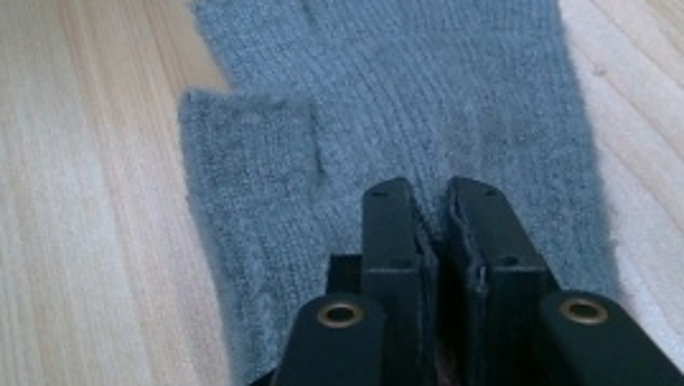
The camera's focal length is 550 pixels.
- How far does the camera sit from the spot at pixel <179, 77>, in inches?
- Estimated at 7.0 inches.
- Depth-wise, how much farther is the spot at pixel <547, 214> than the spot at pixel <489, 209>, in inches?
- About 1.4 inches further away.
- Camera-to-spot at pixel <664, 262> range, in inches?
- 5.7 inches.
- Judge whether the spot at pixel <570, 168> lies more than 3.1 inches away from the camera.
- yes
